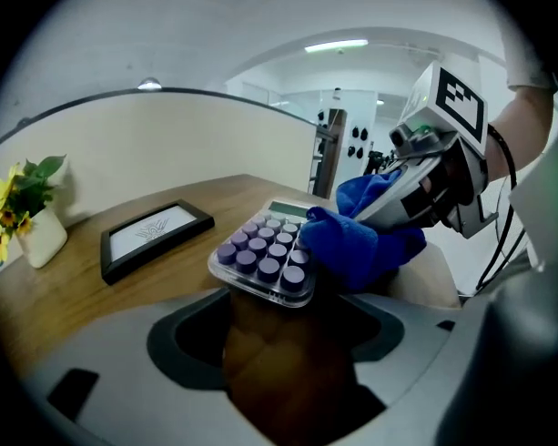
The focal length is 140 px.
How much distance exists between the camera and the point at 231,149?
415 mm

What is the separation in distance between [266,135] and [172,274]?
0.56 m

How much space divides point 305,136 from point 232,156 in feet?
1.54

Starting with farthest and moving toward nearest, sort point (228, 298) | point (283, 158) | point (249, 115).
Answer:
1. point (283, 158)
2. point (249, 115)
3. point (228, 298)

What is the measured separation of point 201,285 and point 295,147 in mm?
725

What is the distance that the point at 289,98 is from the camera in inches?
111.50

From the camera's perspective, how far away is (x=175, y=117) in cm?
24.7

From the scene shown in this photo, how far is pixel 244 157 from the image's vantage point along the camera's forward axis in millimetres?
465

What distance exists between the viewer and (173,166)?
301mm

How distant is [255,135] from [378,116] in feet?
12.79

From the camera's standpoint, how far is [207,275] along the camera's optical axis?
12.3 cm

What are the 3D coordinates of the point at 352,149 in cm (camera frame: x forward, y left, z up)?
(251.3, -157.4, 157.0)

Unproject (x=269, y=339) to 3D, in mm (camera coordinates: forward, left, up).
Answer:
(81, 7, -84)

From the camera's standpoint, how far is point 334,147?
1.17 metres

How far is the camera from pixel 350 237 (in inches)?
3.48

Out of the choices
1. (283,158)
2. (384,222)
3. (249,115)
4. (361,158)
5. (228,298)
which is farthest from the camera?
(361,158)

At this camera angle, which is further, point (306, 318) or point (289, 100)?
point (289, 100)

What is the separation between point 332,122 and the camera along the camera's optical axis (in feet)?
3.49

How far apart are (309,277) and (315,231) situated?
0.04 m

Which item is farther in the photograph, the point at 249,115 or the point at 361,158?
the point at 361,158

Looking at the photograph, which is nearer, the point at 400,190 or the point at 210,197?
the point at 400,190

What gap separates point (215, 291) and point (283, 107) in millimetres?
4313

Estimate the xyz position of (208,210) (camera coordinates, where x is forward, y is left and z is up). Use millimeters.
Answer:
(233, 127, 22)
